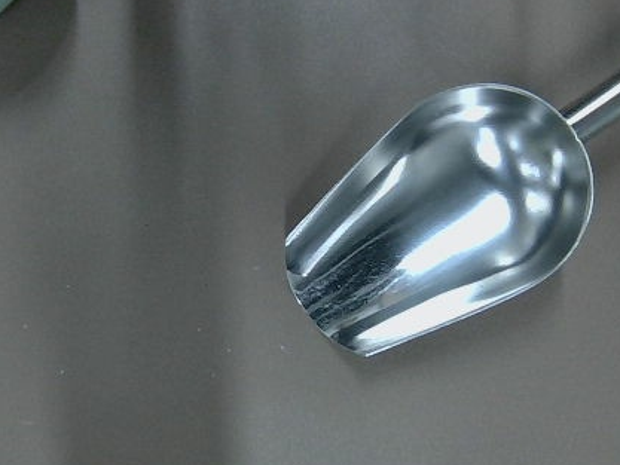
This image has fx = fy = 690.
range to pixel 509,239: 12.6in
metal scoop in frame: Y
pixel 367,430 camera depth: 13.4in
